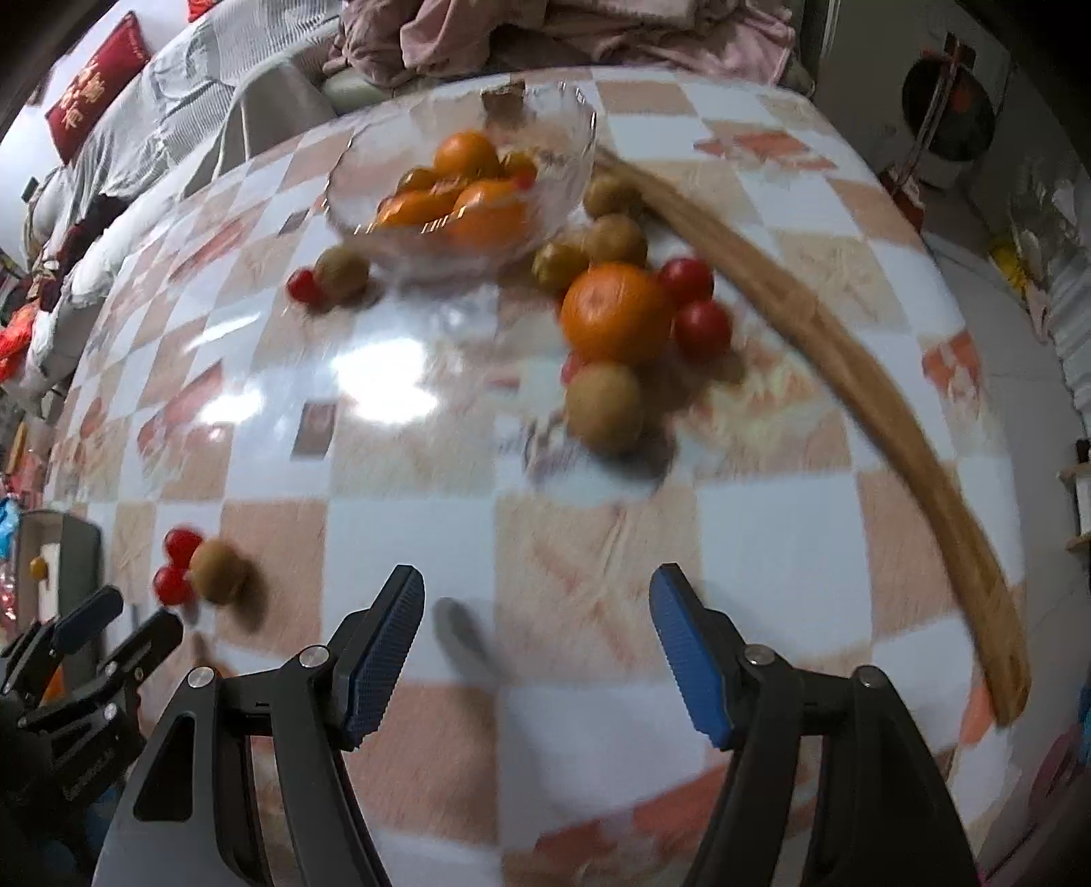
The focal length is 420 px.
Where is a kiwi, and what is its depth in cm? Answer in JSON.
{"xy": [604, 407], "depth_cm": 12.0}
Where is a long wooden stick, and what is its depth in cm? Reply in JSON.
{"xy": [852, 403], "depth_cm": 12.2}
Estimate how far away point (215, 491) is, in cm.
15.6
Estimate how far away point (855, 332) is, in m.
0.137
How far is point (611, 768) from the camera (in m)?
0.105
